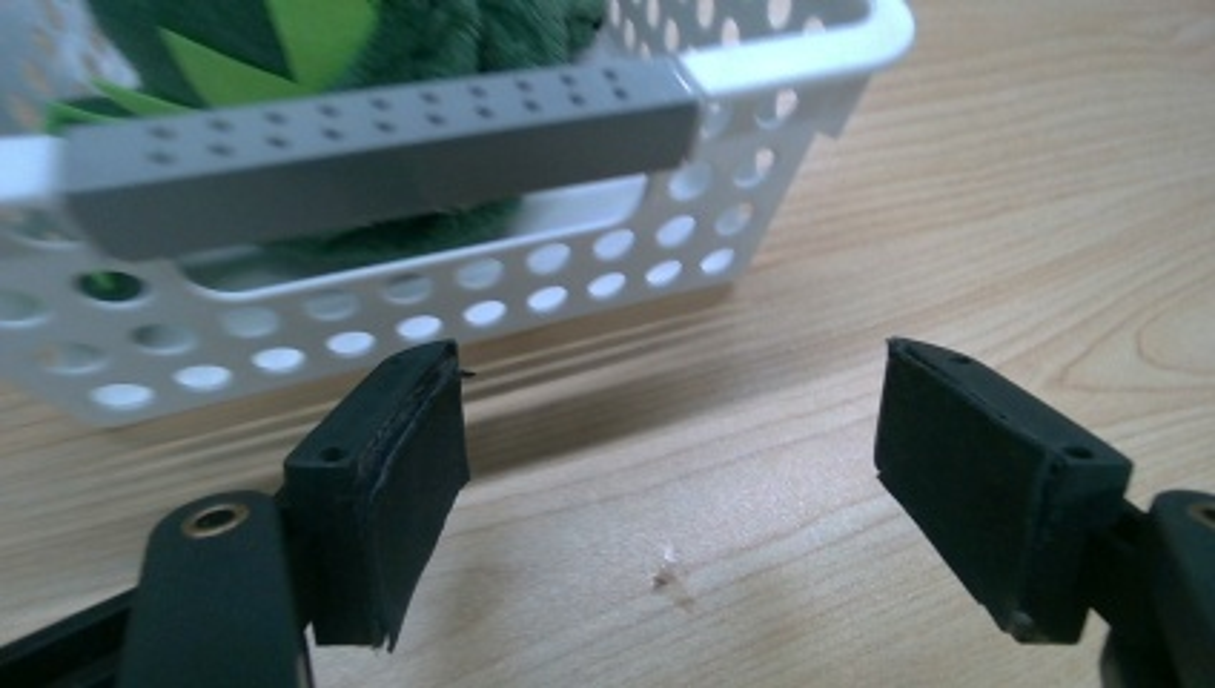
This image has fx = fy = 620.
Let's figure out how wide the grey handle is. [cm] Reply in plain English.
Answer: 1.6 centimetres wide.
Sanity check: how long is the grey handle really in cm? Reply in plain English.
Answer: About 7.9 centimetres, I think.
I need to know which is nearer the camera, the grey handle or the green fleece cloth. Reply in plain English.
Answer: Should be the grey handle.
